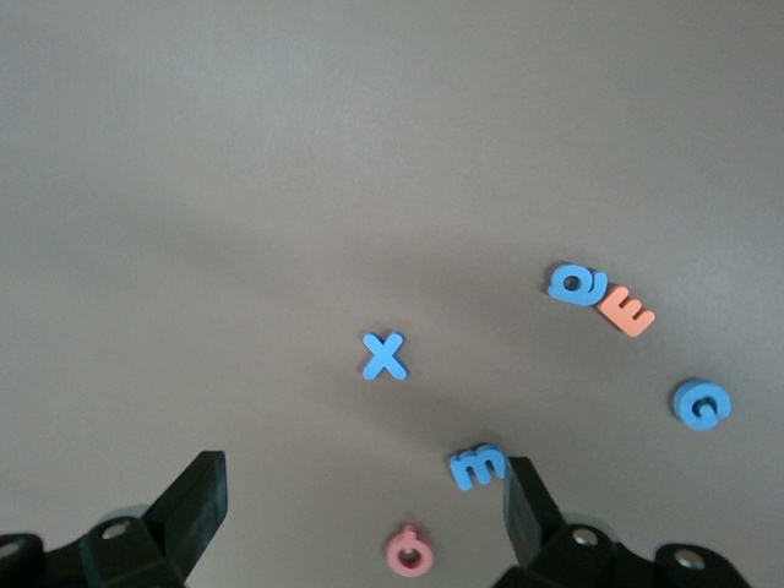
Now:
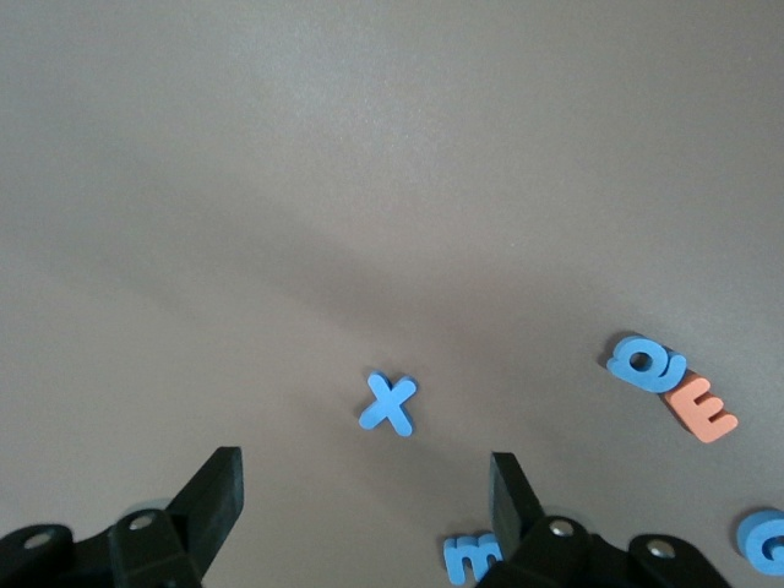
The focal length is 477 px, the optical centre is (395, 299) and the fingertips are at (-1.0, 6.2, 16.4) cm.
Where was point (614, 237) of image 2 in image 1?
[533, 190]
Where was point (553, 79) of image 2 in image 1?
[462, 75]
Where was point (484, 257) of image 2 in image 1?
[436, 225]
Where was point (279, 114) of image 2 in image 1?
[253, 142]
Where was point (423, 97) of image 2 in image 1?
[363, 108]
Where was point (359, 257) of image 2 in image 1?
[337, 244]
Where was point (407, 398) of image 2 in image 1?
[397, 348]
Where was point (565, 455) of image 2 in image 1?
[531, 368]
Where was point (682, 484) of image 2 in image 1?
[625, 374]
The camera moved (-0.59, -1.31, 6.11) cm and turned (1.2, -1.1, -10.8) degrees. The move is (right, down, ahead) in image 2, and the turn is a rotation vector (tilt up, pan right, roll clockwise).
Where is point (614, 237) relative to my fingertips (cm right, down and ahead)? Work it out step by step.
Same point in image 1: (533, 190)
Lens distortion: small
Corrected for the turn = (533, 190) rotated by (-1.2, 1.1, 10.8) degrees = (559, 228)
Shift in x = 559 − 614 = -55 px
Pixels from centre = 559 − 395 = 164 px
Depth = (focal length × move right − pixels from centre × move ahead) / shift = (477 × (-0.59) − 164 × 6.11) / (-55) = (-281.43 − 1002.04) / (-55) = -1283.47 / (-55) = 23.3 cm
Right of the camera = (x − centre x) × depth / focal length = (614 − 395) × 23.3 / 477 = 10.7 cm
Down from the camera = (y − centre y) × depth / focal length = (237 − 299) × 23.3 / 477 = -3.0 cm
Offset = (right, down, depth) − fingertips = (10.7, -3.0, 23.3) − (-1.0, 6.2, 16.4) = (11.7, -9.2, 6.9) cm
If I closed now, would that point be between the fingertips? no
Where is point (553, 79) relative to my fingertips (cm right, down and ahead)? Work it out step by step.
Same point in image 1: (462, 75)
Lens distortion: small
Corrected for the turn = (462, 75) rotated by (-1.2, 1.1, 10.8) degrees = (510, 103)
Shift in x = 510 − 553 = -43 px
Pixels from centre = 510 − 395 = 115 px
Depth = (focal length × move right − pixels from centre × move ahead) / shift = (477 × (-0.59) − 115 × 6.11) / (-43) = (-281.43 − 702.65) / (-43) = -984.08 / (-43) = 22.9 cm
Right of the camera = (x − centre x) × depth / focal length = (553 − 395) × 22.9 / 477 = 7.6 cm
Down from the camera = (y − centre y) × depth / focal length = (79 − 299) × 22.9 / 477 = -10.6 cm
Offset = (right, down, depth) − fingertips = (7.6, -10.6, 22.9) − (-1.0, 6.2, 16.4) = (8.6, -16.8, 6.5) cm
If I closed now, would that point be between the fingertips? no
